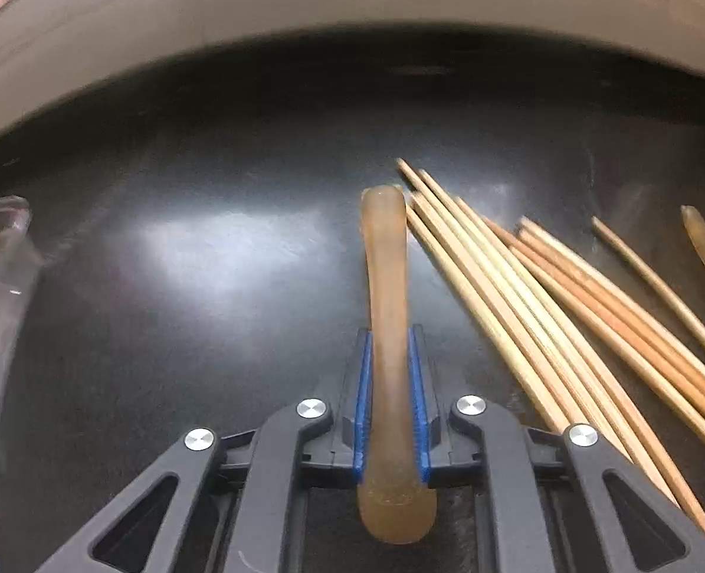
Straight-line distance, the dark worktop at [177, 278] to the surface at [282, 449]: 13.3 cm.
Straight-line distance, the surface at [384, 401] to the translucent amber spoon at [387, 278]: 4.8 cm.
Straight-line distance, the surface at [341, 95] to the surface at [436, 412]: 23.9 cm.
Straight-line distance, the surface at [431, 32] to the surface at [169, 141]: 22.3 cm.
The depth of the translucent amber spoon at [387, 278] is 13.9 cm.
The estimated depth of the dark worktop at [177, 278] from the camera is 17.4 cm.
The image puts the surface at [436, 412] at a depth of 8.2 cm.
